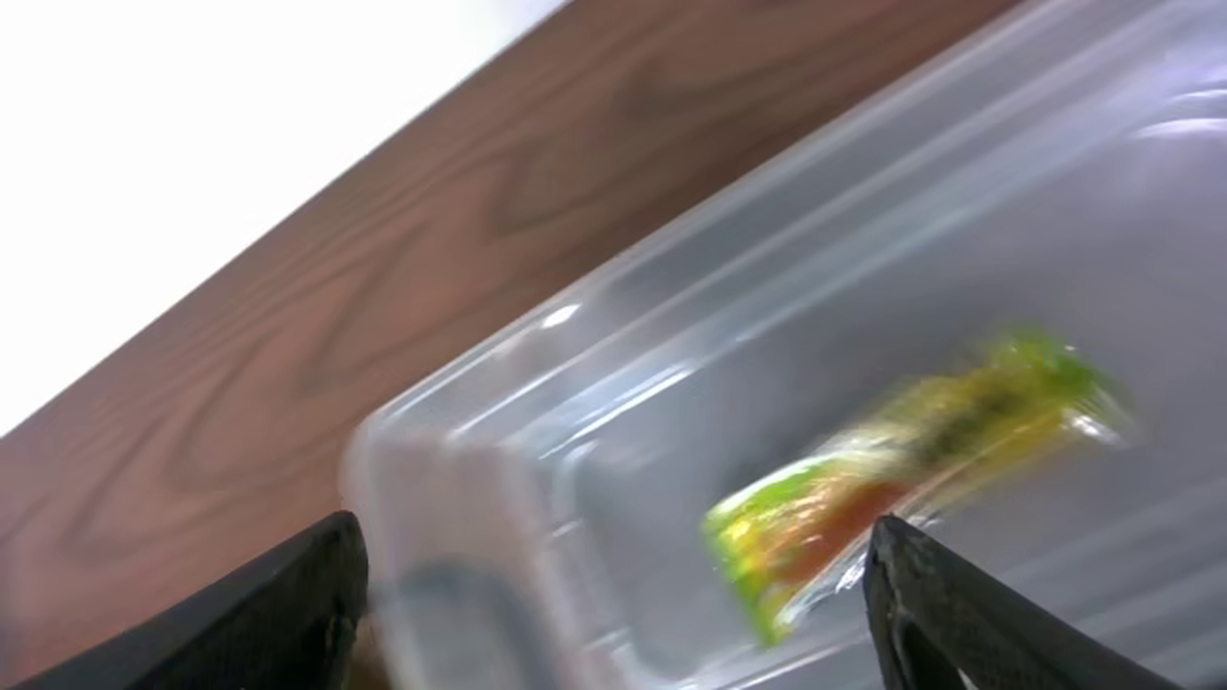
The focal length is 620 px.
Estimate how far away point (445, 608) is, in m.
0.278
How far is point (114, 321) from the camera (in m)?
0.383
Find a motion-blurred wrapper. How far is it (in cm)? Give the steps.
Location: (969, 428)
Edge pixels: (731, 580), (1088, 366)
Span in the image = √((1088 - 731)² + (580 - 366)²) = 416 px
Actual span ≈ 14.4 cm
Depth = focal length · actual span / span in the image = 620 · 14.4 / 416 = 21.5 cm
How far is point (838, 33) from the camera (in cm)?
27.1
